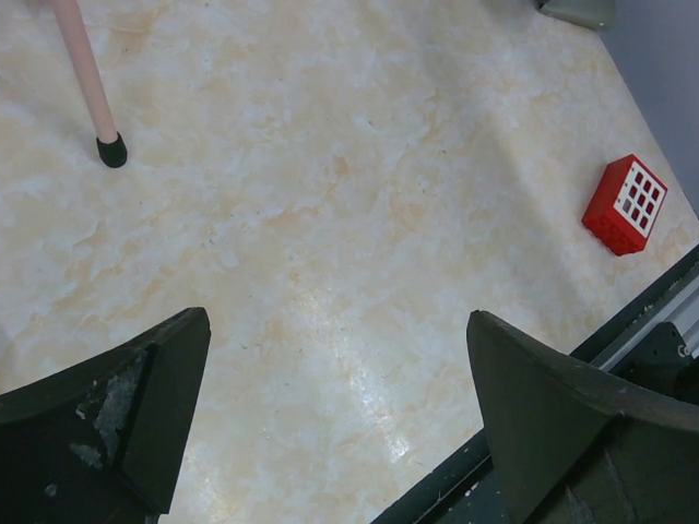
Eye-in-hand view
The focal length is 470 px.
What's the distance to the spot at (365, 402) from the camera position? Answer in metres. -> The scene depth at the spot at (365, 402) is 0.403m.
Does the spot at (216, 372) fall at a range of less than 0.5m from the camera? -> Yes
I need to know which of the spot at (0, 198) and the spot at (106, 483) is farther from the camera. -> As for the spot at (0, 198) and the spot at (106, 483), the farther away is the spot at (0, 198).
